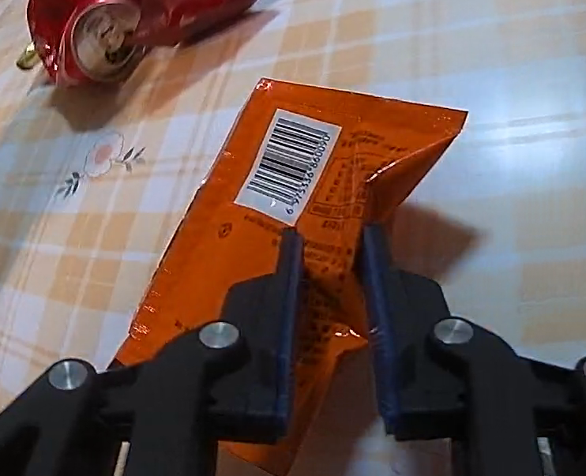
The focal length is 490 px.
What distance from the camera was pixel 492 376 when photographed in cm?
6.9

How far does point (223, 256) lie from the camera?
14.8cm

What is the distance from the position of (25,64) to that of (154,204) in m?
0.221

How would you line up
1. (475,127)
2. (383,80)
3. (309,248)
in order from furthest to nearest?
(383,80), (475,127), (309,248)

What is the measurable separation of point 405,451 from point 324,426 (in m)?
0.026

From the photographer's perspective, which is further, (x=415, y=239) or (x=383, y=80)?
(x=383, y=80)

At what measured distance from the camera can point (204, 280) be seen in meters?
0.148

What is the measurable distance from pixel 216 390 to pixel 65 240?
0.192 metres

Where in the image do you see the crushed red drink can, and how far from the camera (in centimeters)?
[77,28], 24.0 centimeters

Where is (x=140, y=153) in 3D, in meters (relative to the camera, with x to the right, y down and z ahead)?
(-0.078, -0.040, 0.236)

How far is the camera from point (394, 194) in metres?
0.134

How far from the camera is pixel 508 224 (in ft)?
0.458

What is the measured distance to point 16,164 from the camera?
0.983 feet

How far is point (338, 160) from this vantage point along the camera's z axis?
142mm

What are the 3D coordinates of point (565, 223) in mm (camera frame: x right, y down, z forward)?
(81, -1, 130)

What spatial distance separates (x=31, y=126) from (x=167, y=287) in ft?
0.787

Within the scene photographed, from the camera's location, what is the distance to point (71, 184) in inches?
10.04
